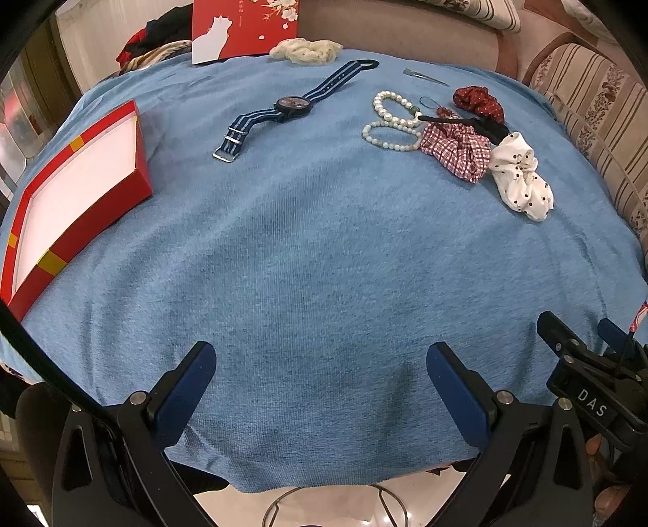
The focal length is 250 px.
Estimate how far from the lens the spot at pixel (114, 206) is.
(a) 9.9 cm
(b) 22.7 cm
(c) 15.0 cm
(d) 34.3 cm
(c)
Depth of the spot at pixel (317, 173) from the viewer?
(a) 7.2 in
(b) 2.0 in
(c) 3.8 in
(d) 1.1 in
(a)
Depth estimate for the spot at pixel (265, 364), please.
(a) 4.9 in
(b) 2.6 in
(a)
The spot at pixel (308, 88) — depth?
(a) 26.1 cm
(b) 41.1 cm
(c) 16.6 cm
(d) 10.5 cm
(a)
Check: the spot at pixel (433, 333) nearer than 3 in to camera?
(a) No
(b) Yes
(a)
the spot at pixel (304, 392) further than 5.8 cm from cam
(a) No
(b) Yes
(b)
